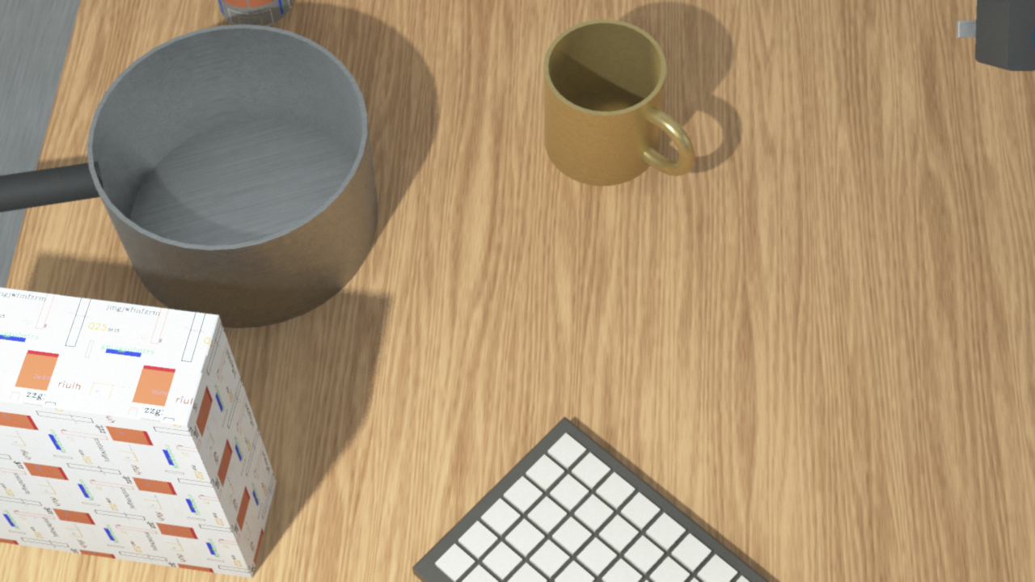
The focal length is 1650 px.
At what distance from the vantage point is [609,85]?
43.98 inches

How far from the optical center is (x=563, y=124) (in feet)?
3.445

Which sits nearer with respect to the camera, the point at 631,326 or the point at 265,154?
the point at 631,326

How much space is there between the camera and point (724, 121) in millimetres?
1115

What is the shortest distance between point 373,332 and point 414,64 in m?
0.216

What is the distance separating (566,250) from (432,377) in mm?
125

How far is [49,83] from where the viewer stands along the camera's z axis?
2.133 metres

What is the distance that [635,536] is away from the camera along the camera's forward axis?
3.095 feet

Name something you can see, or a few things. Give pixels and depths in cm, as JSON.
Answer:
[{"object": "mug", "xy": [609, 83], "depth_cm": 111.6}]

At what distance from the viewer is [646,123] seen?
1.048 metres

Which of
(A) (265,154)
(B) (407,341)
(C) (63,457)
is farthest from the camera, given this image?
(A) (265,154)

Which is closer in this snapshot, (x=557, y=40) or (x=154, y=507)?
(x=154, y=507)

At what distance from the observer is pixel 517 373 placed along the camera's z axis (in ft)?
3.339

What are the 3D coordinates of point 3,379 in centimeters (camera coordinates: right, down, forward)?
(-24.9, 4.3, 79.8)

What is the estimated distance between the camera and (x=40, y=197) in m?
0.980

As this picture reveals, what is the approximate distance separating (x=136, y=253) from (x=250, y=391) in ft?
0.357

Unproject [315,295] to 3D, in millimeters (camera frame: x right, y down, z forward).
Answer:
(-126, 3, 1034)

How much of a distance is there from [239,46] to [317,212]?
154mm
